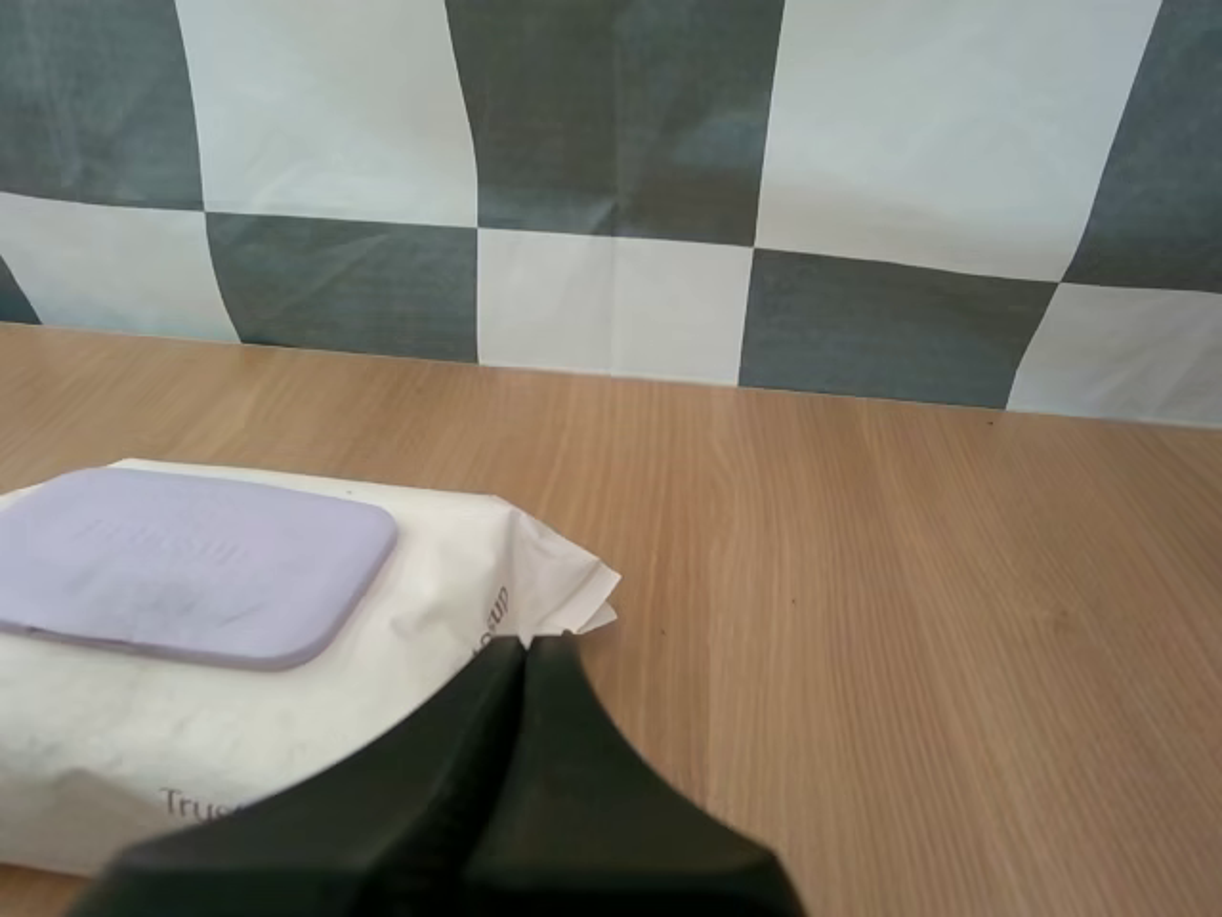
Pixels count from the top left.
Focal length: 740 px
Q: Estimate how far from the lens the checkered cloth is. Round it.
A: About 36 centimeters
